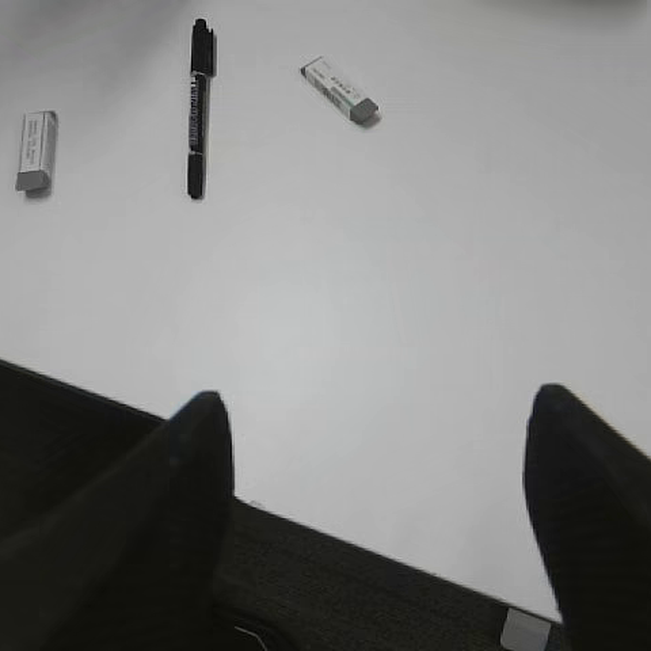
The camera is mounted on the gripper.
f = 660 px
Find the gripper displacement, left-right and up-down in the camera view, that aligns it with the pen. (in cm) Roughly is fine. Reply in plain English.
Before approaching the pen, the arm must first move 11 cm to the left and 5 cm up.
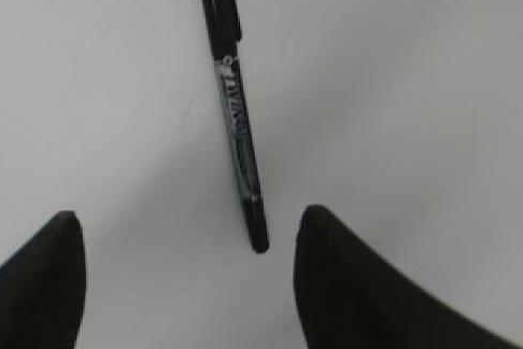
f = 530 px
Find the gripper displacement, left-right and up-down in the camera view, that aligns it with the dark pen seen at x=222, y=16. (in cm) Roughly is fine. Reply in plain English.
Before approaching the dark pen, the arm must first move 1 cm to the right and 3 cm up.
